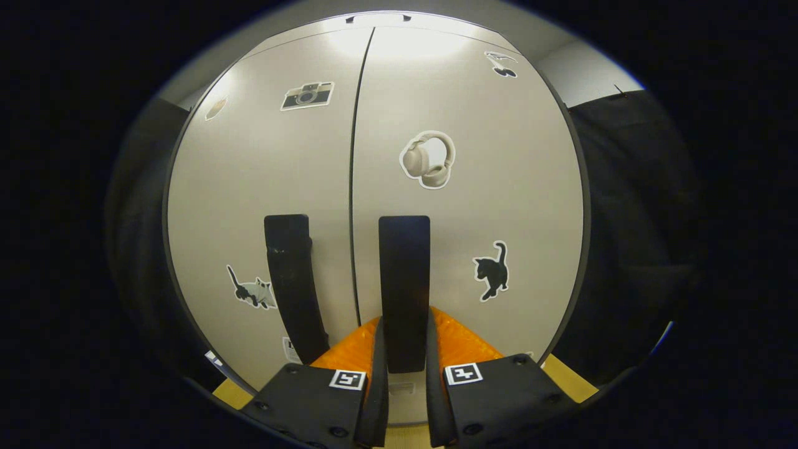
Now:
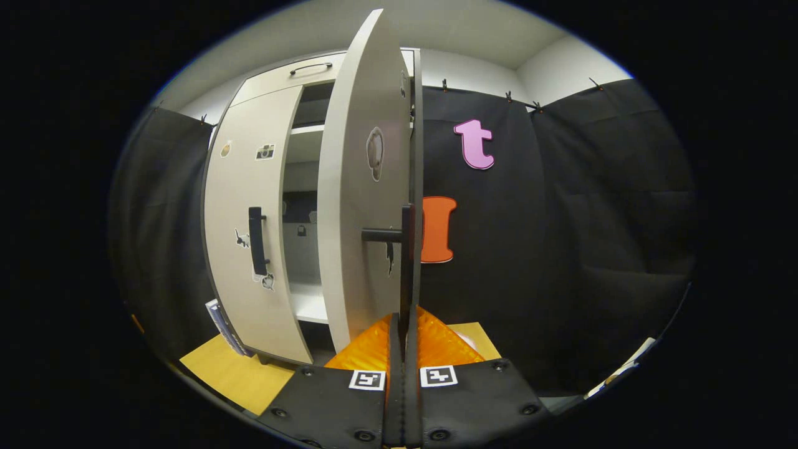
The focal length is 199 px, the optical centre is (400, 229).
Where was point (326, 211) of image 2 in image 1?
moved
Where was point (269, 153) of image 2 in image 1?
[319, 96]
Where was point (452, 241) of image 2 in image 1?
hidden
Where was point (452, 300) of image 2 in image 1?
hidden
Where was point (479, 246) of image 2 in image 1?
hidden
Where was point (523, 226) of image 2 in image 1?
hidden
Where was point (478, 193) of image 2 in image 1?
hidden
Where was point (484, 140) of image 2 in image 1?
hidden
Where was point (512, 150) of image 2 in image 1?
hidden
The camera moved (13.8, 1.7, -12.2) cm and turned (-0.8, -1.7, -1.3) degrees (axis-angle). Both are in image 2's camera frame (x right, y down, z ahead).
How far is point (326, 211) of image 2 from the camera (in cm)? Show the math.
Same point in image 1: it moved, so can't triangulate
Estimated depth ≈ 10.2 cm
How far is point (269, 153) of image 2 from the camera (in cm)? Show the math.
Same point in image 1: (319, 96)
Lens distortion: too large to triangulate
Estimated depth ≈ 22.5 cm
